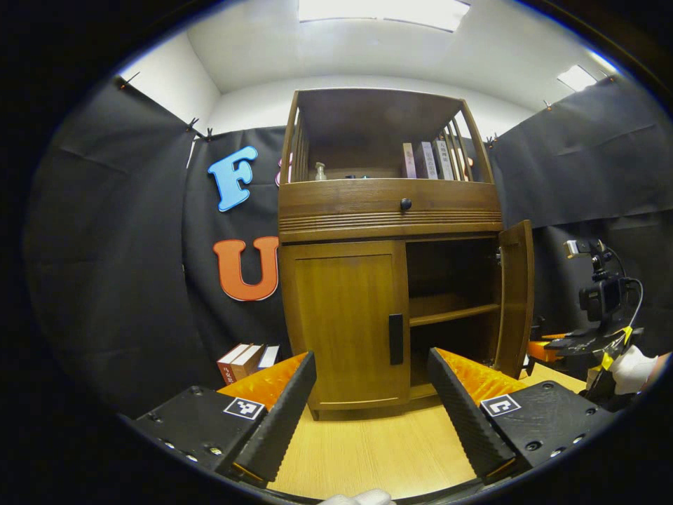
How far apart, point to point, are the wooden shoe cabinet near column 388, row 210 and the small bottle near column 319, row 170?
17.2 inches

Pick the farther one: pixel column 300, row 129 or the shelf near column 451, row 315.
pixel column 300, row 129

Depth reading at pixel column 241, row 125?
44.4 inches

